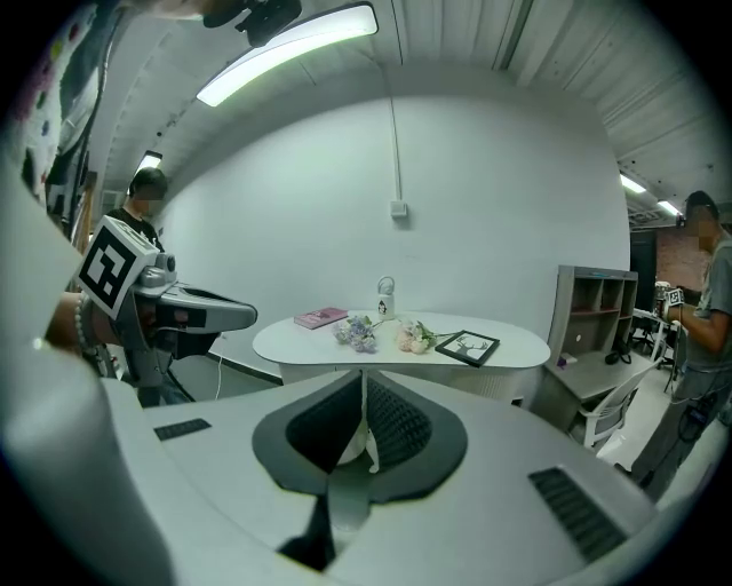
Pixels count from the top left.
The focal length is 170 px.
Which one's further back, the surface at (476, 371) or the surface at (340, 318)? the surface at (340, 318)
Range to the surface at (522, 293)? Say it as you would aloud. seventy-nine centimetres
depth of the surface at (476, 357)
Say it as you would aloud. forty-four centimetres
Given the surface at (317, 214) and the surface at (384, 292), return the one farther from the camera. the surface at (317, 214)
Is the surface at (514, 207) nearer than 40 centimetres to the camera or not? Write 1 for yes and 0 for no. 0
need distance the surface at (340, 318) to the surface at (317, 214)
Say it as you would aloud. sixty-seven centimetres
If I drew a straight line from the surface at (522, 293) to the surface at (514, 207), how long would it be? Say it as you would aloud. forty-eight centimetres
